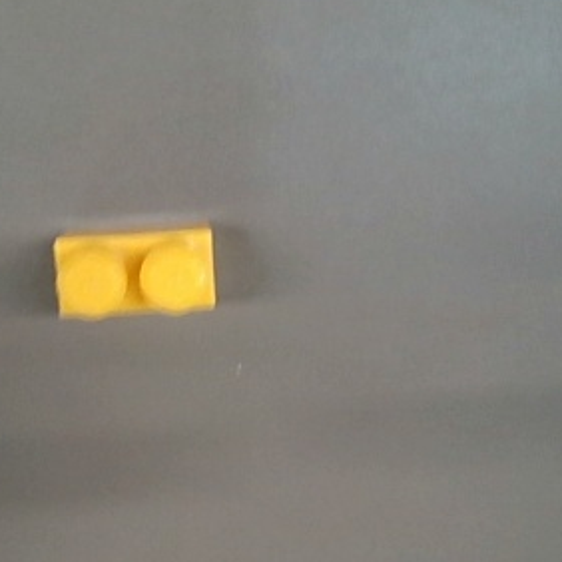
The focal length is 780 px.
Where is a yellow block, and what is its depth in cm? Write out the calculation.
Pixel: (128, 274)
Opposite edges: (56, 279), (213, 268)
Size in the image = √((213 - 56)² + (279 - 268)²) = 157 px
Real size ≈ 6.0 cm
Distance from the camera = focal length × real size / size in the image = 780 × 6.0 / 157 = 29.8 cm
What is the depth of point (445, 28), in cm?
32.5
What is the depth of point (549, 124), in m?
0.336
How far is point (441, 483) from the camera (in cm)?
37.3
